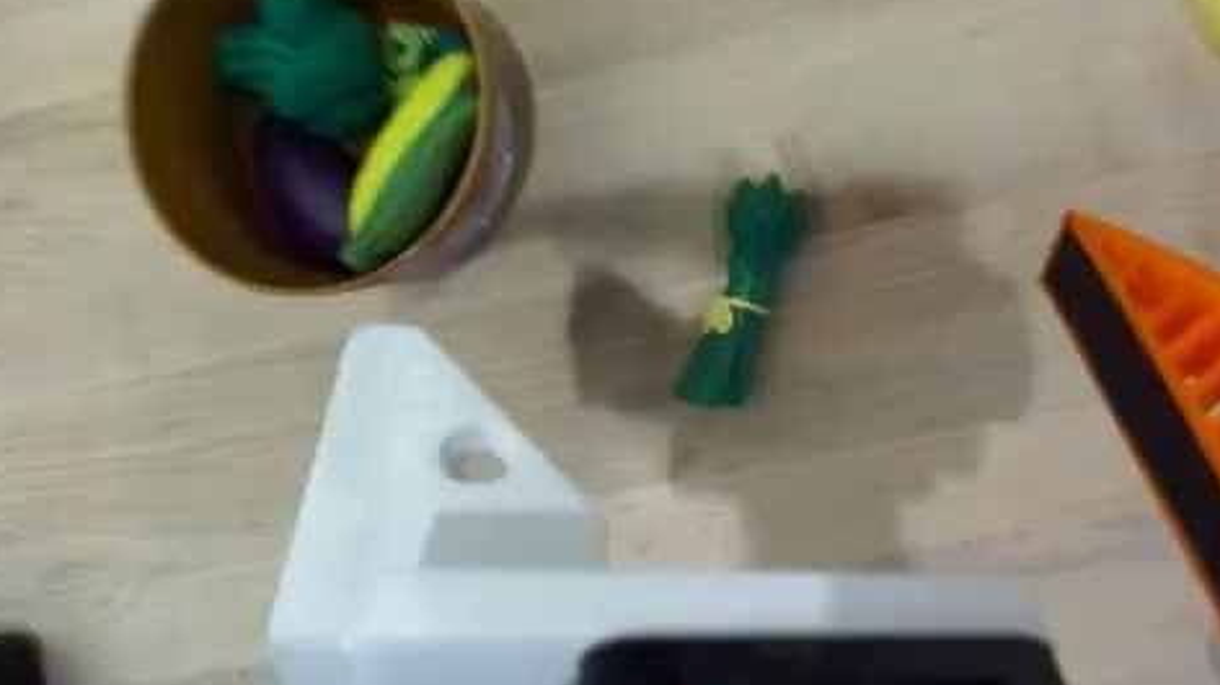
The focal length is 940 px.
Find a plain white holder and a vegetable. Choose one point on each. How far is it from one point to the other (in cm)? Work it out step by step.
Plain white holder: pixel (412, 528), depth ≈ 11.9 cm
Vegetable: pixel (740, 295), depth ≈ 39.6 cm
Offset across the image ≈ 8.5 cm
Depth offset = 39.6 − 11.9 = 27.7 cm
Total distance = √(offset across the image² + depth offset²) = √(8.5² + 27.7²) = 29.0 cm
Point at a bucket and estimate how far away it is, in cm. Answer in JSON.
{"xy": [326, 96], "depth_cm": 37.6}
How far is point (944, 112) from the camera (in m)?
0.42
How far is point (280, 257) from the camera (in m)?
0.39
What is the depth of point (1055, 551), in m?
0.39
